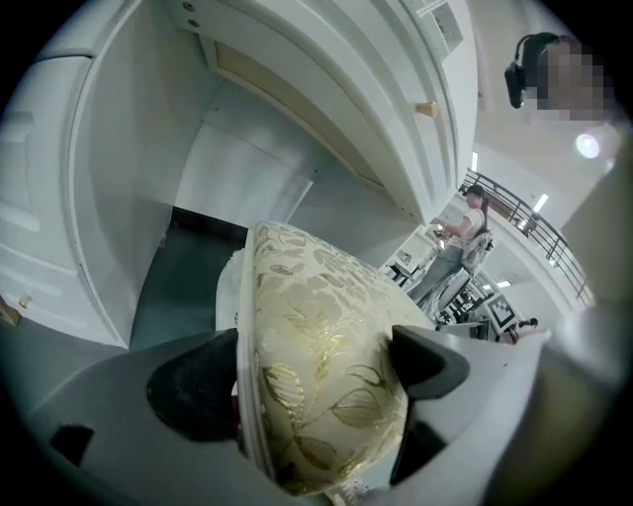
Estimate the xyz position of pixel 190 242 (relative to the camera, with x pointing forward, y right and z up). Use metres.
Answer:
(0.552, -0.553, 0.053)

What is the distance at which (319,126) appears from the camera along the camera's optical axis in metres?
0.30

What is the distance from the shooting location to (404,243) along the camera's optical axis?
37.8 cm

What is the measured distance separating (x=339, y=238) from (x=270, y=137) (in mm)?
517

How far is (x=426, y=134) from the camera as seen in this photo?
0.500 ft

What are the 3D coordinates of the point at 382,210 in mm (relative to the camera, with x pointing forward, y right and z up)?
(436, 213, 137)

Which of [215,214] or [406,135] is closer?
[406,135]

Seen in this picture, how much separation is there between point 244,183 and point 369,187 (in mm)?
543

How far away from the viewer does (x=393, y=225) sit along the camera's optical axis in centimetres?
40.3

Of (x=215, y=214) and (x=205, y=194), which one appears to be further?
(x=215, y=214)

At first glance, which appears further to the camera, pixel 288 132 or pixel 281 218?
pixel 281 218

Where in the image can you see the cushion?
(316, 366)

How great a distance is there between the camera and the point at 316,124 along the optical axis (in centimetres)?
29.8

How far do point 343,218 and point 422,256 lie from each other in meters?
1.08

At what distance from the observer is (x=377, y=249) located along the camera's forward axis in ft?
1.40

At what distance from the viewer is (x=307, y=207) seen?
2.443 ft

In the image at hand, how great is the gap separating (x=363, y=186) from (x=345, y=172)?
0.469ft

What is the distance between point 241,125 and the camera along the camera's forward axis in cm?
44.1
